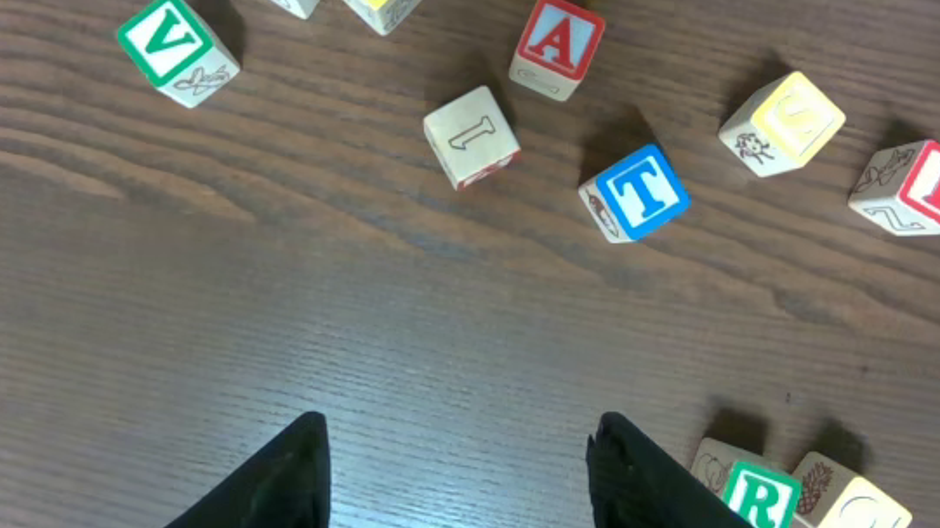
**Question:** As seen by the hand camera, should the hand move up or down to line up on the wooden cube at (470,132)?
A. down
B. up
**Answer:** B

